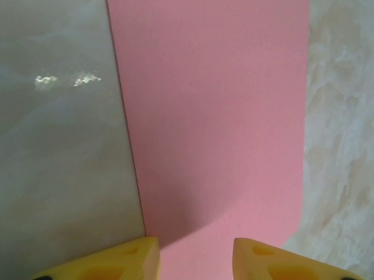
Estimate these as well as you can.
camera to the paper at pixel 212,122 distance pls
Approximately 9.9 centimeters.
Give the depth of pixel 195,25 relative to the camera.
Approximately 8.8 centimeters.
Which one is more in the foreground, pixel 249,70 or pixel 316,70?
Pixel 249,70.
